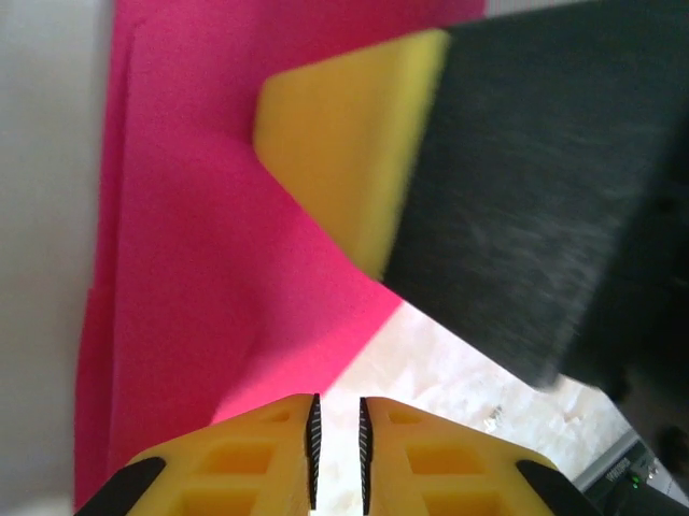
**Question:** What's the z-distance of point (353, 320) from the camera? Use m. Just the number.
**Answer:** 0.120

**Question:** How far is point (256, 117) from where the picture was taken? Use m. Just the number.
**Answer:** 0.082

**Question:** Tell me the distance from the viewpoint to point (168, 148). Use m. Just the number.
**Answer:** 0.078

